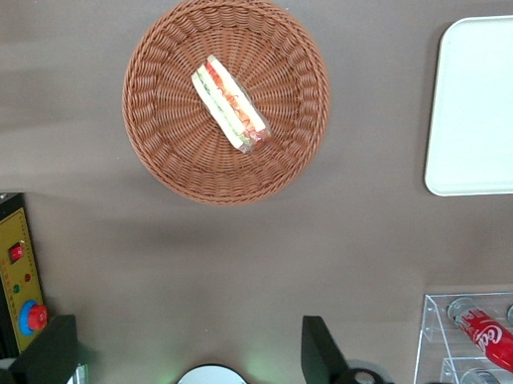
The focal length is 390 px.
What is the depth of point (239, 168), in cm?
61.3
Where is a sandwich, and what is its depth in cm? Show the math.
Pixel: (231, 104)
Edges: (212, 115), (244, 93)
Apparent size = sqrt((244 - 212)^2 + (115 - 93)^2) = 39 px
Physical size ≈ 5.2 cm
Depth = focal length * physical size / apparent size = 390 * 5.2 / 39 = 52.0 cm
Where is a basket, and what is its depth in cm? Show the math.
Pixel: (158, 134)
Edges: (151, 173), (300, 24)
Apparent size = sqrt((300 - 151)^2 + (173 - 24)^2) = 211 px
Physical size ≈ 29.3 cm
Depth = focal length * physical size / apparent size = 390 * 29.3 / 211 = 54.2 cm
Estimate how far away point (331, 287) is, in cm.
69.1
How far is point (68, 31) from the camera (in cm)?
57.0
